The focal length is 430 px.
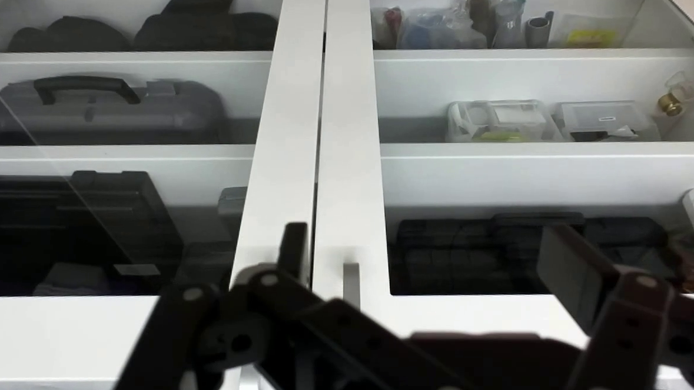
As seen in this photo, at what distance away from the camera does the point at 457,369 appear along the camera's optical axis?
0.086m

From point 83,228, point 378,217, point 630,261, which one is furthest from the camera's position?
point 630,261

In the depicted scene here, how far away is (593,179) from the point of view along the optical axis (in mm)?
548

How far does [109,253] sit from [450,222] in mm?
464

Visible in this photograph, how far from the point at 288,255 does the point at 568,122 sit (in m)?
0.692

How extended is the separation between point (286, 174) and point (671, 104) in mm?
675

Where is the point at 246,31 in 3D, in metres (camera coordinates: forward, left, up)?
(0.816, 0.191, 0.310)

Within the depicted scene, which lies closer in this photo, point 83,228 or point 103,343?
point 103,343

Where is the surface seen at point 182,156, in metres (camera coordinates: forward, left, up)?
(0.521, 0.199, 0.046)

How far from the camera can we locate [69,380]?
1.017 ft

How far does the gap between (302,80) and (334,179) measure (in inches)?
6.42

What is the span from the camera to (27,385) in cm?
31.6

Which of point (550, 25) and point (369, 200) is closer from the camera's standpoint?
point (369, 200)

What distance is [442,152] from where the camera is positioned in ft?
1.716

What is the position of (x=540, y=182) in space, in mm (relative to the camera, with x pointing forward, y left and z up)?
(551, -246, 16)

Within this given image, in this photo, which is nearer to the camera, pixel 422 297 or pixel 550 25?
pixel 422 297

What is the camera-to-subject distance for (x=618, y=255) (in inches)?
22.79

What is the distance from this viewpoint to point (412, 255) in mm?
584

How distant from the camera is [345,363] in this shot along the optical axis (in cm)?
8.2

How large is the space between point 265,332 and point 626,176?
1.883ft

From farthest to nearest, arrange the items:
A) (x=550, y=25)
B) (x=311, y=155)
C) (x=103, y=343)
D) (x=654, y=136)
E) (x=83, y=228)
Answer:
(x=550, y=25) > (x=654, y=136) > (x=83, y=228) > (x=311, y=155) > (x=103, y=343)

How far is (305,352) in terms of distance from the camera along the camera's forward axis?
0.094m
